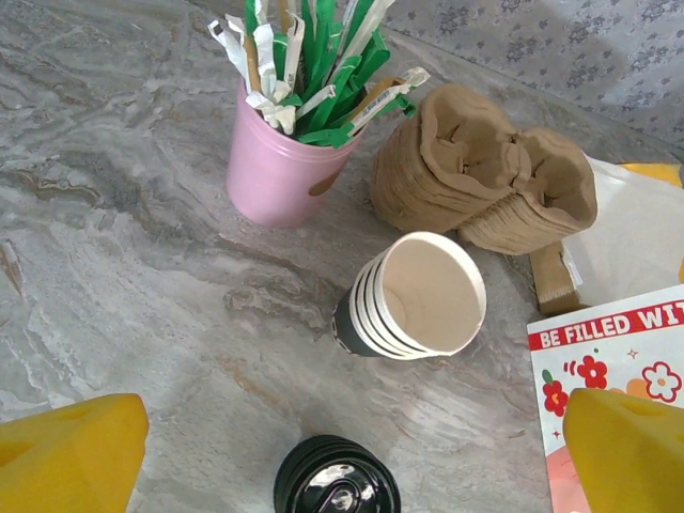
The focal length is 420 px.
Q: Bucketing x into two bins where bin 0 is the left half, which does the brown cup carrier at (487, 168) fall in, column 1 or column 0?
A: column 1
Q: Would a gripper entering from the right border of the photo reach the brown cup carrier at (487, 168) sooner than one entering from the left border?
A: yes
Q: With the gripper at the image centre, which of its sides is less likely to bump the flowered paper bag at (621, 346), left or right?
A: left
